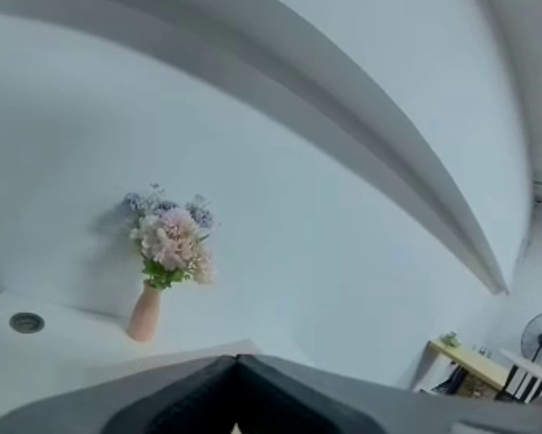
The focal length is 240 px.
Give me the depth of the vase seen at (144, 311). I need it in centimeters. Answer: Roughly 42.9 cm.
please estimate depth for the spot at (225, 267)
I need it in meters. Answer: Somewhere near 0.594 m.
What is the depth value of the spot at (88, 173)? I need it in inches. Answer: Maybe 16.0 in.
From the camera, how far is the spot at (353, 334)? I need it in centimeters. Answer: About 93.7 cm from the camera.
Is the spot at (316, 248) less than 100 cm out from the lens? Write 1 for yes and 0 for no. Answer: 1
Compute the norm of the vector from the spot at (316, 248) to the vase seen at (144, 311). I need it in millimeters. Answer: Close to 515 mm.
